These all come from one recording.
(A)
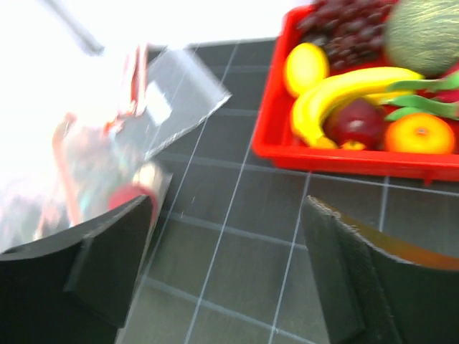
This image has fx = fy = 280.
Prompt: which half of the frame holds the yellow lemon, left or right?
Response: Right

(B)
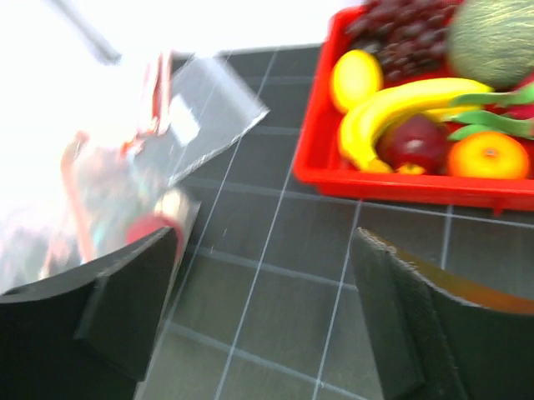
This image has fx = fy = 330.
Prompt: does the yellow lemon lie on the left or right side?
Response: Right

